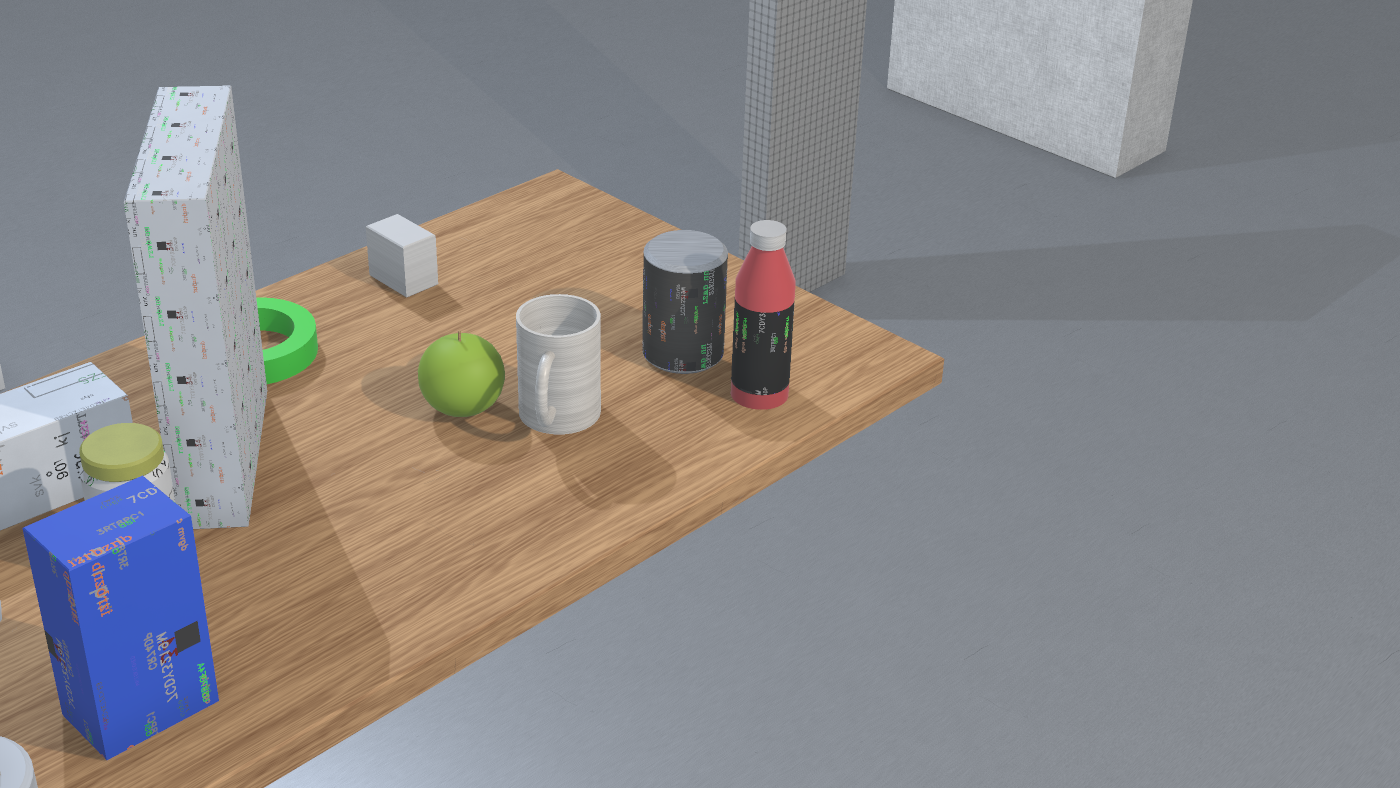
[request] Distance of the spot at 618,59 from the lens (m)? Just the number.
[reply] 3.81
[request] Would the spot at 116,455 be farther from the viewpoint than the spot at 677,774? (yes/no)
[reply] No
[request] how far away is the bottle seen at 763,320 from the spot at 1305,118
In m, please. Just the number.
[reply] 2.43
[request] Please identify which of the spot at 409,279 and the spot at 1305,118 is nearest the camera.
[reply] spot at 409,279
